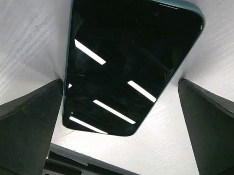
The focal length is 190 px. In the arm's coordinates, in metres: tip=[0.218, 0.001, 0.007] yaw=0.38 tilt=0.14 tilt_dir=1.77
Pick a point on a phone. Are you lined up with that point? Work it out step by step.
Phone: pixel (131, 57)
Going straight down, the gripper lands at: (120, 82)
Gap right in the image ≈ 0.007 m
Gap up in the image ≈ 0.036 m
Image right, in the arm's axes = (cos(yaw), sin(yaw)) = (cos(0.38), sin(0.38)) = (0.929, 0.371)
Image up, in the arm's axes = (-sin(yaw), cos(yaw)) = (-0.371, 0.929)
Move = gap right * image right + gap up * image up = 0.007 * (0.929, 0.371) + 0.036 * (-0.371, 0.929) = (-0.007, 0.036) m
New position = tip + move = (0.218, 0.001) + (-0.007, 0.036) = (0.211, 0.037) m
Distance to move = sqrt((-0.007)^2 + 0.036^2) = 0.037 m
Lined up (within 0.02 m)? 0.037 >= 0.02, so no
